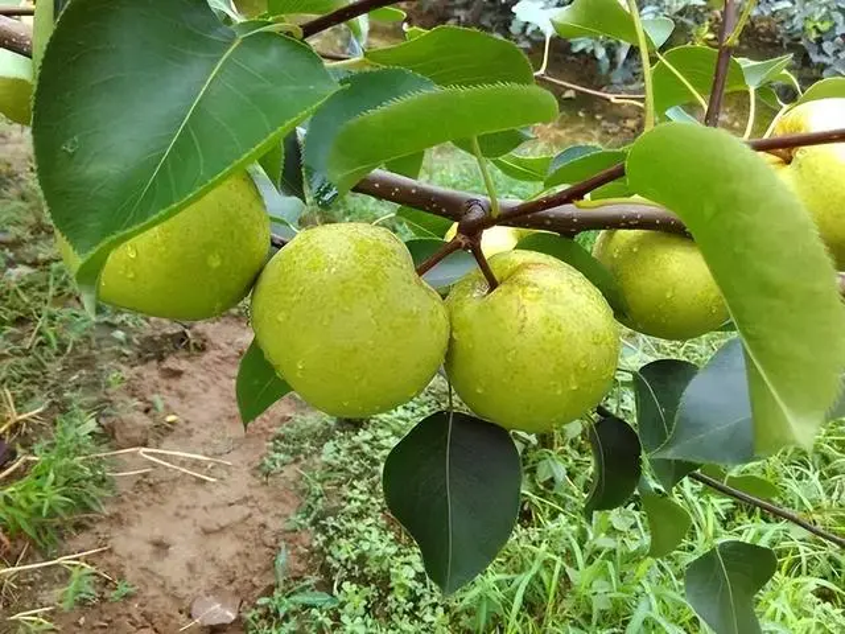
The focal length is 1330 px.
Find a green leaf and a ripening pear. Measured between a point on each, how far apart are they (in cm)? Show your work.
Green leaf: pixel (432, 124), depth ≈ 49.2 cm
Ripening pear: pixel (189, 258), depth ≈ 52.7 cm
Offset in the image plane ≈ 10.7 cm
Depth offset = 52.7 - 49.2 = 3.5 cm
Straight-line distance = sqrt(offset in the image plane^2 + depth offset^2) = sqrt(10.7^2 + 3.5^2) = 11.3 cm
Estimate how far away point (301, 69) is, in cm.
45.5
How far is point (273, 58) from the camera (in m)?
0.462
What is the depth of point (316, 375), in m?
0.532
